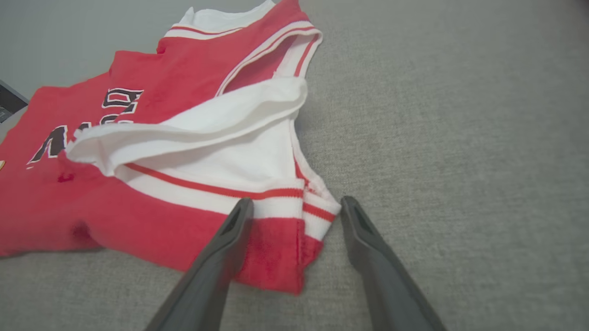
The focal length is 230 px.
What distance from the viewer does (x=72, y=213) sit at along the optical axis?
0.382 feet

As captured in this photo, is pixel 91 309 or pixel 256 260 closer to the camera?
pixel 256 260

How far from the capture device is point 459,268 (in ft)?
0.250

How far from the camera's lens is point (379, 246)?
77 mm

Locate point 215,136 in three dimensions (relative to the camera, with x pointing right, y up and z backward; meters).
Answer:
(-0.040, 0.024, -0.116)

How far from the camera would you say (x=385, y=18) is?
16.4 cm

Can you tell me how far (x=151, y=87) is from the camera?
0.186 m

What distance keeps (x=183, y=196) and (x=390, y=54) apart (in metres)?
0.149

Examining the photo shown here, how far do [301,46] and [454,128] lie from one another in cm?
12.4

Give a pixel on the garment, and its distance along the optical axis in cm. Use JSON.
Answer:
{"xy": [161, 92], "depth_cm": 17.7}

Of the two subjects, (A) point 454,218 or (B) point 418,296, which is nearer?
(B) point 418,296

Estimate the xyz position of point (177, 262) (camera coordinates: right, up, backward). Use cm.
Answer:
(-5.3, -3.6, -10.3)

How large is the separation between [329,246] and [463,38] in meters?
0.147

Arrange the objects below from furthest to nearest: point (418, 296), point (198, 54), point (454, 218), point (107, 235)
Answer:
point (198, 54), point (107, 235), point (454, 218), point (418, 296)

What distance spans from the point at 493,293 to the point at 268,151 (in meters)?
0.102

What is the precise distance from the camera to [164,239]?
106mm

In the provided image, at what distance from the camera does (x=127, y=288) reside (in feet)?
0.369

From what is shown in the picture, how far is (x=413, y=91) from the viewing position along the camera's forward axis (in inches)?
4.64
